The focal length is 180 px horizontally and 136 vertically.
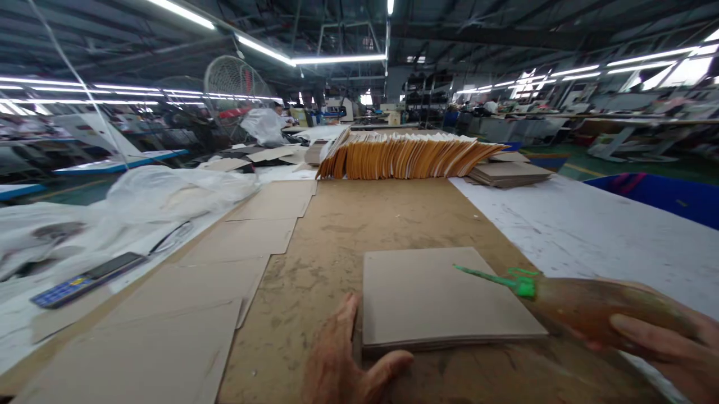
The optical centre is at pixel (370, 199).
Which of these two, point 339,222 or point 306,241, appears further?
point 339,222

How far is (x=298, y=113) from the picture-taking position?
9.673 feet

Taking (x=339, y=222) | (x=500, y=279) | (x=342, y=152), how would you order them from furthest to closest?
(x=342, y=152) → (x=339, y=222) → (x=500, y=279)

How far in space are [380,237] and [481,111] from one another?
761.6 cm

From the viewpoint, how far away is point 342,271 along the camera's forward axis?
0.336 m

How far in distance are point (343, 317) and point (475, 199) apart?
55.0cm

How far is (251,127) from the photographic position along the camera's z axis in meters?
1.146

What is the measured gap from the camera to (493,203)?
1.791ft

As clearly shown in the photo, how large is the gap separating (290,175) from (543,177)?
1041 mm

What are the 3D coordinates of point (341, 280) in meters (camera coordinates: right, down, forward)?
(-0.053, 0.196, 0.320)

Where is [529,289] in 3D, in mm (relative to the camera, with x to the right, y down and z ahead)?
(160, 120, 176)

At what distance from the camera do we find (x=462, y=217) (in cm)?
47.5

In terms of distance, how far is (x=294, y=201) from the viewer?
59.3 cm

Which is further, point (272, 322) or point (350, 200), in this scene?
point (350, 200)

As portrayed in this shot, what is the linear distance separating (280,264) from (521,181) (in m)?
0.815

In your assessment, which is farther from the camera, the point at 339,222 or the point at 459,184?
the point at 459,184

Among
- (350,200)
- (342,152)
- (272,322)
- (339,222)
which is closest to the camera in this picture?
(272,322)

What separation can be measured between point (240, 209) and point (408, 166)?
61.6 centimetres

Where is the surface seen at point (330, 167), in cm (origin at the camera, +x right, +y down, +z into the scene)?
(-16.4, -17.5, 72.5)

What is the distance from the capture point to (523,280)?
18.5cm

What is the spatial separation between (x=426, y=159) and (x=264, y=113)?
1141mm

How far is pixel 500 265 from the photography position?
0.336 m

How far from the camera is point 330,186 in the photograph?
0.698 m
